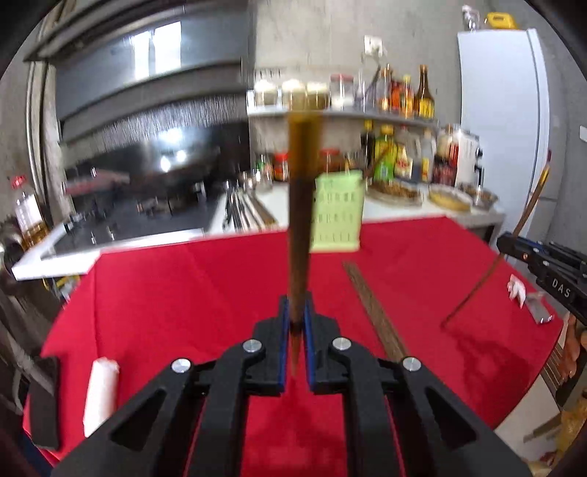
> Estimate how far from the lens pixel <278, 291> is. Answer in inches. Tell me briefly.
The range from the camera to pixel <278, 291> is 13.5in.
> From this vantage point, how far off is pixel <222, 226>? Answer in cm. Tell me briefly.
The camera is separated from pixel <222, 226> by 53.8cm.
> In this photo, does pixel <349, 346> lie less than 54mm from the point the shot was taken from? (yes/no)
no
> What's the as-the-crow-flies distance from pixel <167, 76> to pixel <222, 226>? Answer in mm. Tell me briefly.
Pixel <167, 76> and pixel <222, 226> sit about 642mm from each other.
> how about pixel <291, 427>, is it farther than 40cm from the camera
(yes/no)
no
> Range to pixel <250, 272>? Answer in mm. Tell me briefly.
Relative to the camera, pixel <250, 272> sits at a depth of 383mm.
